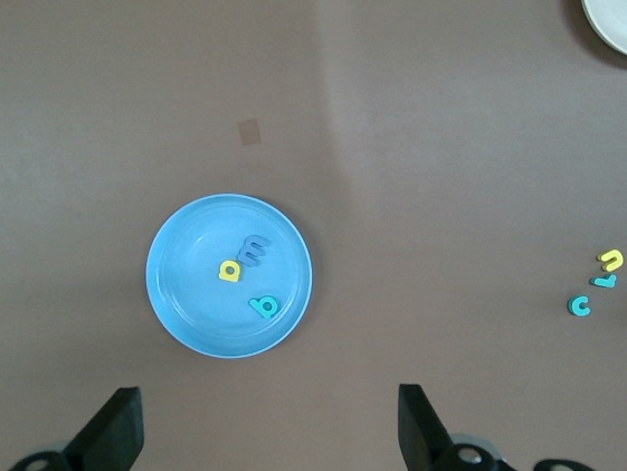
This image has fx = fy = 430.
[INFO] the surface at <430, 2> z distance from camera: 512 millimetres
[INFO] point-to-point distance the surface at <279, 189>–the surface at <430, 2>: 285 millimetres
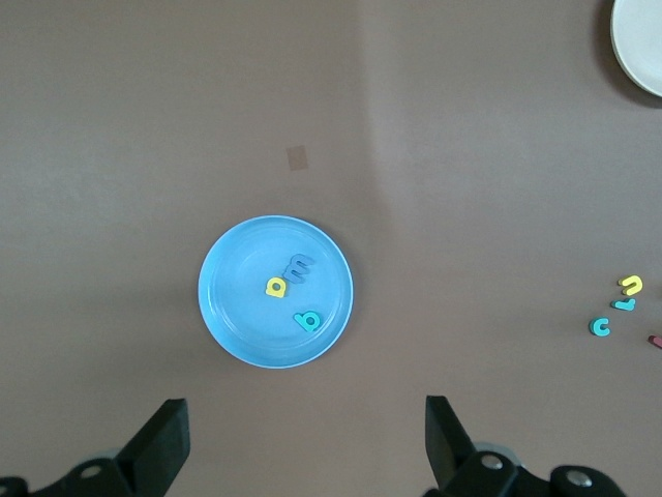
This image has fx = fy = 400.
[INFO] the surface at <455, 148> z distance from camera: 517 millimetres
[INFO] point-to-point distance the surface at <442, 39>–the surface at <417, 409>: 488 millimetres
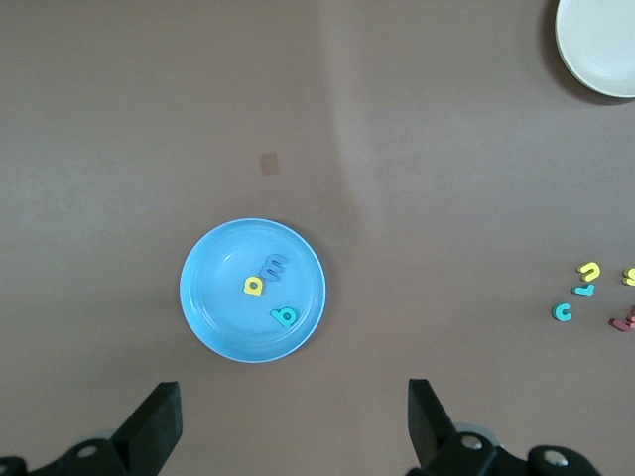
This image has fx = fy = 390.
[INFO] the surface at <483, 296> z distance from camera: 544 millimetres
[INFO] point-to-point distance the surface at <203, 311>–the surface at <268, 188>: 193 millimetres
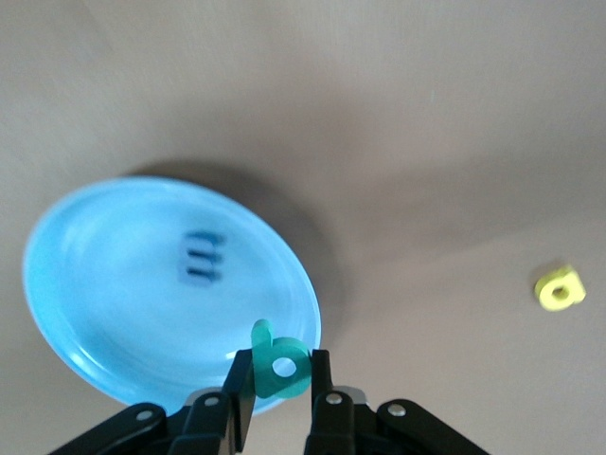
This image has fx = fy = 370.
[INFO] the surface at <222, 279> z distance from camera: 250 millimetres
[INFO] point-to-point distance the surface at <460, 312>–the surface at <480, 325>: 19 millimetres
